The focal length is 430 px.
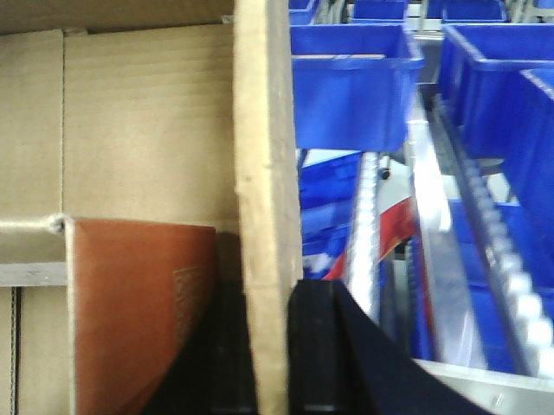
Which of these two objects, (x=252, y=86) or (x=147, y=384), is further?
(x=147, y=384)

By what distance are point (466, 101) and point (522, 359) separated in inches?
20.58

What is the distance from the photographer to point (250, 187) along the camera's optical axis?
79 mm

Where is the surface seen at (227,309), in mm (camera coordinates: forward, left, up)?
(94, 11, -25)

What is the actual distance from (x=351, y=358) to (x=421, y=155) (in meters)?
0.72

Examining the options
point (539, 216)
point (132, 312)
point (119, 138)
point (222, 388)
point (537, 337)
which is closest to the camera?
point (222, 388)

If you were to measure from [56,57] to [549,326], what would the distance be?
481 mm

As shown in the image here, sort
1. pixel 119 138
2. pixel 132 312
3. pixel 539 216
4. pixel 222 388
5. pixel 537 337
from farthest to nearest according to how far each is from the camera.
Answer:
pixel 539 216, pixel 537 337, pixel 119 138, pixel 132 312, pixel 222 388

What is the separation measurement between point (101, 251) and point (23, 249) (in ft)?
0.17

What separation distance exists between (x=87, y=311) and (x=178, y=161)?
0.19 metres

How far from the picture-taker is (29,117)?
29.2 cm

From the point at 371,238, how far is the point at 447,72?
21.90 inches

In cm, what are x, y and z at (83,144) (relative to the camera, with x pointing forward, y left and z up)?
(28.6, 12.9, 3.3)

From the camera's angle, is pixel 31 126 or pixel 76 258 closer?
pixel 76 258

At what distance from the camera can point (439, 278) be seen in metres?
0.49

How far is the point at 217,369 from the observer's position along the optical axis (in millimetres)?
78

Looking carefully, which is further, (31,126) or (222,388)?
(31,126)

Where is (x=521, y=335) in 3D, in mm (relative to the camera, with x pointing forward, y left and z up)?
(411, -234, -135)

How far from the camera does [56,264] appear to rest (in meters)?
0.20

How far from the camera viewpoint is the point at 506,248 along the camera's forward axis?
51.9 cm

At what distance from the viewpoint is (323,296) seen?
0.10 metres

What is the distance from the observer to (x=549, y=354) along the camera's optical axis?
0.38 m

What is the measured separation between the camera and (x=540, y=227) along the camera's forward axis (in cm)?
58.4
